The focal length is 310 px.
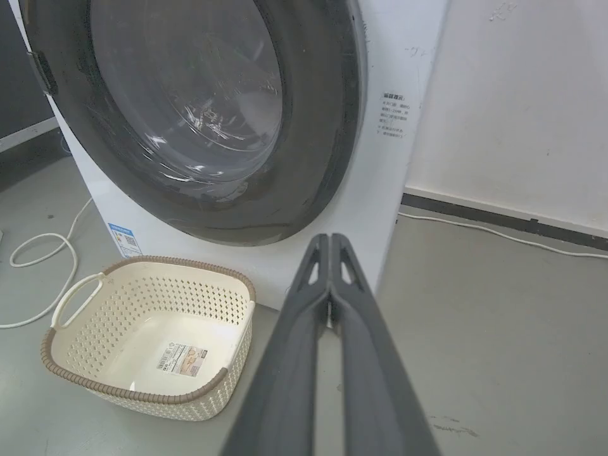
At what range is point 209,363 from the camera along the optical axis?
23.55 inches

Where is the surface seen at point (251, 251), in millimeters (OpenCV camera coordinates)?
(-97, 43, 571)

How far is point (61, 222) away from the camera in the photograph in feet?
3.092

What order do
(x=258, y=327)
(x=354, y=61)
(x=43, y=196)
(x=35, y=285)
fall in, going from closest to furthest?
(x=354, y=61)
(x=258, y=327)
(x=35, y=285)
(x=43, y=196)

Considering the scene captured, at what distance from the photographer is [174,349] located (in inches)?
24.44

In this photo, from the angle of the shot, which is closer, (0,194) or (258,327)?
(258,327)

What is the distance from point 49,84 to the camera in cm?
46.5

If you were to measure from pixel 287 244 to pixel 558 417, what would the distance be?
0.585 meters

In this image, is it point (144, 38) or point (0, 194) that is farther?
point (0, 194)

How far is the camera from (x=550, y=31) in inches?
24.05

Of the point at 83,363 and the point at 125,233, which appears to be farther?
the point at 125,233

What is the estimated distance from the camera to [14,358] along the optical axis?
2.011ft

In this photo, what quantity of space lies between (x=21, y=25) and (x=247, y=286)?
53.3 cm

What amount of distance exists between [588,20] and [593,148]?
29.6 cm

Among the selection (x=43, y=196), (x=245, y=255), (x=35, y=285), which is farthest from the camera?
(x=43, y=196)

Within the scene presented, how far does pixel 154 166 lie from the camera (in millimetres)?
507

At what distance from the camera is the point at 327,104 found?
0.300m

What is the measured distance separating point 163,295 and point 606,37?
1.079m

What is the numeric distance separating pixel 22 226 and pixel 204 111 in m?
0.840

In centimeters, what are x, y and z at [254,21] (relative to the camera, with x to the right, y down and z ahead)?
(-5.7, -24.0, 35.5)

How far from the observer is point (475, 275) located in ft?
2.557

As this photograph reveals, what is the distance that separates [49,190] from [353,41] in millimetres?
1227

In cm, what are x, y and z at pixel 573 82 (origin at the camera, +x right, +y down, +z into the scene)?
(61.4, -33.2, 64.5)
